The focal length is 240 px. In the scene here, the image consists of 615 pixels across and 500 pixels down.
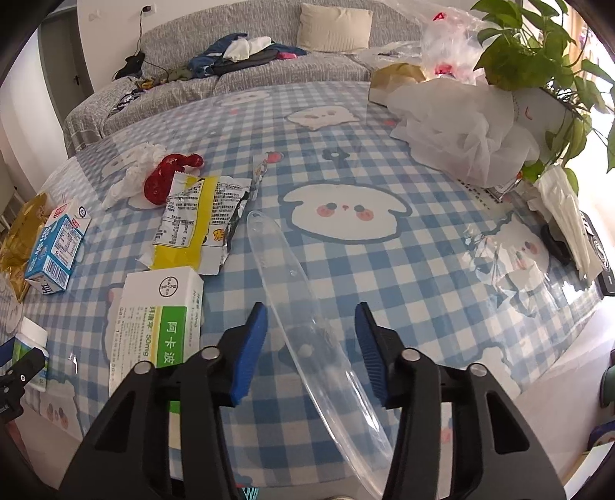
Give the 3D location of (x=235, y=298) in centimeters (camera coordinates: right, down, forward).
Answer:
(-5.2, 3.2, 15.1)

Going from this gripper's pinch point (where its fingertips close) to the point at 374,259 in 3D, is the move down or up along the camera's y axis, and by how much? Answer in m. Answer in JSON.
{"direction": "up", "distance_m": 0.030}

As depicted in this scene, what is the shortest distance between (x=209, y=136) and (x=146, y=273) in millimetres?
236

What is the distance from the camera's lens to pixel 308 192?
209 mm

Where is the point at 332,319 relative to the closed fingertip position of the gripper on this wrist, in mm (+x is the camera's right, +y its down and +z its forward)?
(11, 6, 14)

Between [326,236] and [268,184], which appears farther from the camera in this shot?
[268,184]

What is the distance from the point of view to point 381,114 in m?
0.324

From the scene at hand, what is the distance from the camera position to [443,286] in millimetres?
153

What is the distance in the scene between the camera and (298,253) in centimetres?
17.1

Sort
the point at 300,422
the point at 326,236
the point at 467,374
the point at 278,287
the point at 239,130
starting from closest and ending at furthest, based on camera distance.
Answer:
the point at 467,374 → the point at 300,422 → the point at 278,287 → the point at 326,236 → the point at 239,130

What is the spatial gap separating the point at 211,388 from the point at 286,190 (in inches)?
7.07

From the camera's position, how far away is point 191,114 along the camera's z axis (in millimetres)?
358

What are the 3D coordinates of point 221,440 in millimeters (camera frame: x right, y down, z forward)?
(-24, 49, 43)

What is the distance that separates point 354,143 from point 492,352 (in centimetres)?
25.8

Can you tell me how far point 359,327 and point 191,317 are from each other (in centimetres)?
9.8

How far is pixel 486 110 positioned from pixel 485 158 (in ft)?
0.323

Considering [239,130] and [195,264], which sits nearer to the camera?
[195,264]

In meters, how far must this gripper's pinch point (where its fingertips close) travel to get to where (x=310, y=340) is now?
0.018

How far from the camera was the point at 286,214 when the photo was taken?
19.4 cm

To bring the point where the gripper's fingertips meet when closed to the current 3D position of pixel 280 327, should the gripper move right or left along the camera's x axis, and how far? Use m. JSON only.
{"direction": "left", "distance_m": 0.022}

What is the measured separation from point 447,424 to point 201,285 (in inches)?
7.31

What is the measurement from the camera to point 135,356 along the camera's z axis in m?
0.100

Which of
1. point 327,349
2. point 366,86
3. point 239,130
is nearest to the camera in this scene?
point 327,349

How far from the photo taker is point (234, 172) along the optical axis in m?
0.231

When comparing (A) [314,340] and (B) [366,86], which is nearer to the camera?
(A) [314,340]

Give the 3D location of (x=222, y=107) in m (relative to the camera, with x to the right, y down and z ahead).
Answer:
(-0.170, -0.266, 0.361)

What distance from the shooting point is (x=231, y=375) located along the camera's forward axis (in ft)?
0.223
